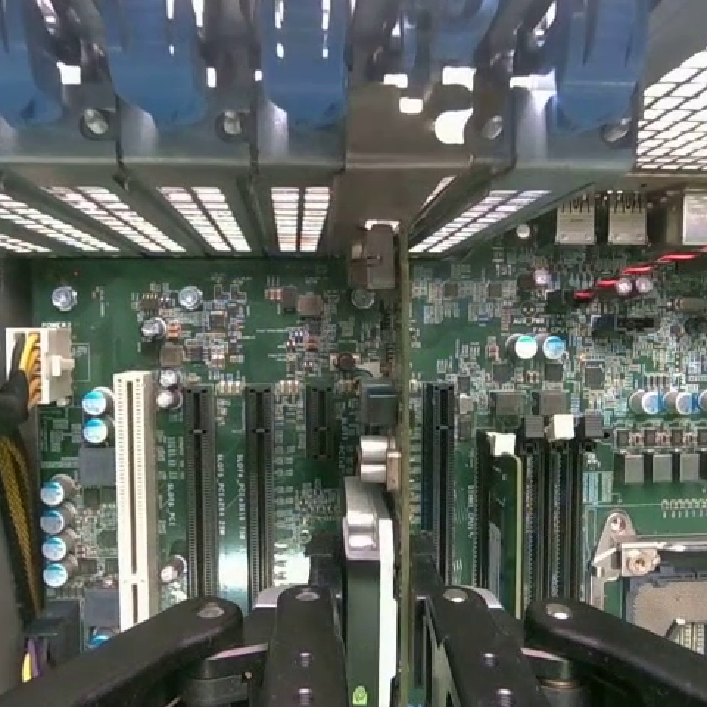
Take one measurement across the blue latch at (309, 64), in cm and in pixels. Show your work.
Physical size: about 1.1 cm
Edge pixels: (261, 64), (345, 64)
Size in pixels = 345 - 261 = 84 px
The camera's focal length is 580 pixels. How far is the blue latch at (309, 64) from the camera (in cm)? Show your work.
Distance from the camera = focal length * physical size / size in pixels = 580 * 1.1 / 84 = 7.6 cm
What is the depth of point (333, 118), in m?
0.09
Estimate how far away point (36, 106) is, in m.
0.08
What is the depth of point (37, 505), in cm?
19.3
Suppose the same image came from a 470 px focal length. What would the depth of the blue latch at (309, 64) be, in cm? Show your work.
Distance from the camera = focal length * physical size / size in pixels = 470 * 1.1 / 84 = 6.2 cm
